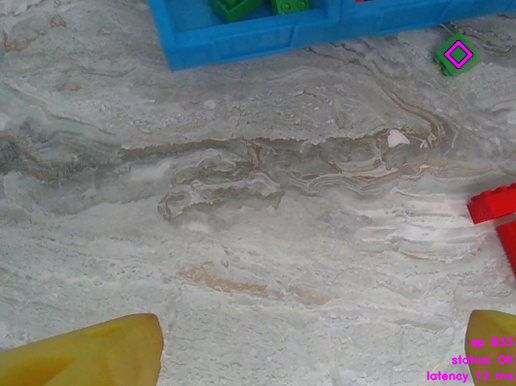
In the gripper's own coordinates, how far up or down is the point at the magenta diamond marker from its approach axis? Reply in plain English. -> In the end effector frame, the vertical misalignment between the approach axis and the point at the magenta diamond marker is 32 mm up.
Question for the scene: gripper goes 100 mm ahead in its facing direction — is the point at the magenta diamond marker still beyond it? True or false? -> true
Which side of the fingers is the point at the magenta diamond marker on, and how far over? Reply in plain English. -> Lining my fingers up with the point at the magenta diamond marker takes a sideways move of 146 mm right.
